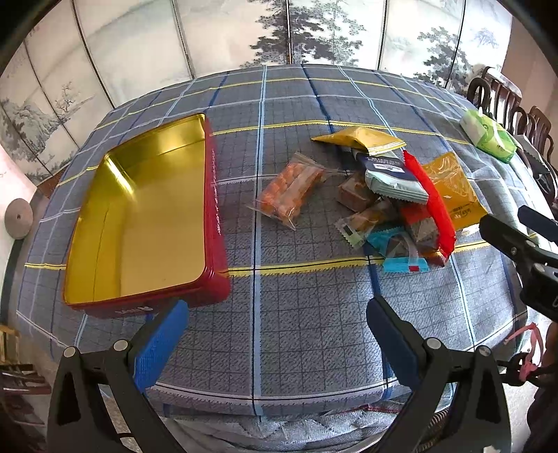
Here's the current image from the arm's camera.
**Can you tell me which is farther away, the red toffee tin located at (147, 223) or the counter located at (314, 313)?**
red toffee tin

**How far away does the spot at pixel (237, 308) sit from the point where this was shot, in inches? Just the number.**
6.6

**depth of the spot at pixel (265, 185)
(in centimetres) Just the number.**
22.8

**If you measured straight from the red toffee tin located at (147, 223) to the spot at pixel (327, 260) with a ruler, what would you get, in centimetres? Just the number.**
20.2

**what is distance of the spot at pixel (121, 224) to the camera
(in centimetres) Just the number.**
22.0

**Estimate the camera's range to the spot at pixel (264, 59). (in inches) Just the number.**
29.4

